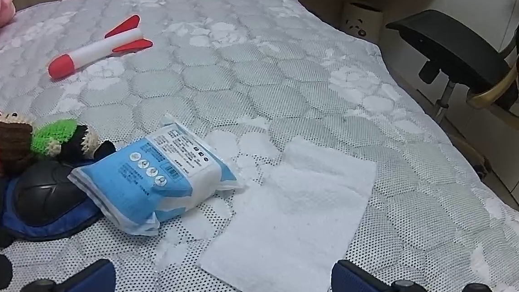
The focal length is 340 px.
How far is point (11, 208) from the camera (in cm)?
26.9
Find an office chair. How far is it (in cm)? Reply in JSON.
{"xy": [493, 60], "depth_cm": 73.8}
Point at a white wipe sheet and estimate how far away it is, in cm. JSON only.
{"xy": [292, 221], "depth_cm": 28.5}
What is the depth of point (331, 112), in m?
0.40
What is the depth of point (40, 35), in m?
0.58
